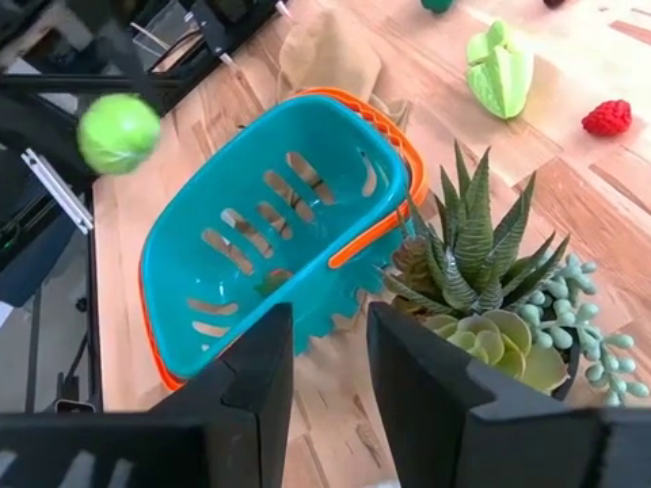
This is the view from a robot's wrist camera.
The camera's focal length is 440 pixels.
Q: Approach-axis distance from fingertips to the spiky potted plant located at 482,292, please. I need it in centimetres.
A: I'd say 9.8 centimetres.
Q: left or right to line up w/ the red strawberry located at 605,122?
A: It's right for the red strawberry located at 605,122.
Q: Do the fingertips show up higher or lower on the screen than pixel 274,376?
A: The fingertips are higher in the picture.
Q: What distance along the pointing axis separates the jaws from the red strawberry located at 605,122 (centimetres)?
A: Something like 20.5 centimetres.
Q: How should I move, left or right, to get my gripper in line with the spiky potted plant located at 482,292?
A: Confirmed: right.
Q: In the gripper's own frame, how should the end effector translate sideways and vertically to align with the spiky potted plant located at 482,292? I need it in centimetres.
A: The gripper should go 8.2 centimetres to the right and 4.2 centimetres down.
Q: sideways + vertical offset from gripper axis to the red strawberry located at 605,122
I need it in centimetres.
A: Aligning the claw with the red strawberry located at 605,122 in the end effector's frame takes 19.7 centimetres to the right and 3.0 centimetres up.
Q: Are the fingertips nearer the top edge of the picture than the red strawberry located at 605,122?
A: No.
